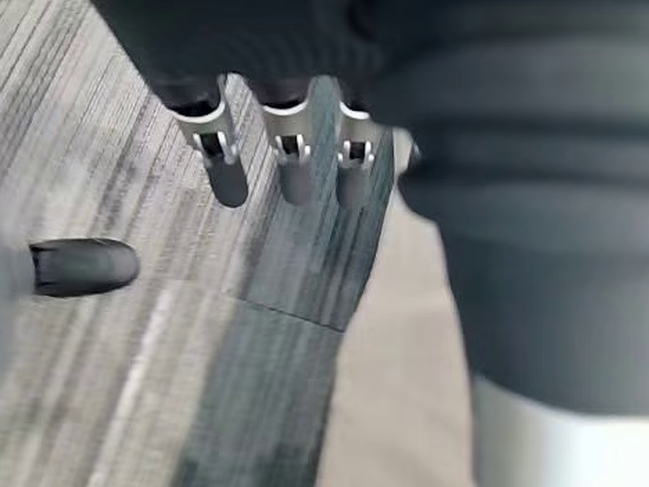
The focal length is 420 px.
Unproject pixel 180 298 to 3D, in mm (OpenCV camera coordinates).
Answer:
(-179, 70, 525)

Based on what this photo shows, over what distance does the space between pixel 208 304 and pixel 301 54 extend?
501mm

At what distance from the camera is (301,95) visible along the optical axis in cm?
13.5

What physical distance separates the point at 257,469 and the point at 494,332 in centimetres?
58.3

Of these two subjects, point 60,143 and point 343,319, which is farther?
point 343,319

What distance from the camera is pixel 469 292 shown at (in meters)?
0.062

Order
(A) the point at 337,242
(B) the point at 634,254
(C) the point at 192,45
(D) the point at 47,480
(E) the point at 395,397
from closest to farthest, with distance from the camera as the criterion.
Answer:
(B) the point at 634,254 → (C) the point at 192,45 → (E) the point at 395,397 → (D) the point at 47,480 → (A) the point at 337,242

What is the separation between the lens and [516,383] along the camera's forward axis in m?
0.061

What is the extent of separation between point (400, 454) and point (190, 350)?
329 millimetres

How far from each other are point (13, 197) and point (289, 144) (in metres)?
0.441

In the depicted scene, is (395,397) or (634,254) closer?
(634,254)

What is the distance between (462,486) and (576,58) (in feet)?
0.804

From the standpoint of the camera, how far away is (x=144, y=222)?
0.511 m

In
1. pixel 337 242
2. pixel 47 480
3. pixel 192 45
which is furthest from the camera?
pixel 337 242

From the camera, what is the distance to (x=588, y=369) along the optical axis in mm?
55

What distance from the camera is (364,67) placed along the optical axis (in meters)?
0.071

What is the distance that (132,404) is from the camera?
499 mm

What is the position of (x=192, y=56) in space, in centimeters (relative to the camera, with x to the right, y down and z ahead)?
(-2.4, -3.4, 7.5)

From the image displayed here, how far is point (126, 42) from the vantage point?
0.075 metres

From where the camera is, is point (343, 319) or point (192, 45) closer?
point (192, 45)

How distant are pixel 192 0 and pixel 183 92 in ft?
0.143

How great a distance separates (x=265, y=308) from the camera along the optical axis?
0.567m

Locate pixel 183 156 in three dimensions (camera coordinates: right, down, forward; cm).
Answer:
(-17.9, -11.1, 53.2)
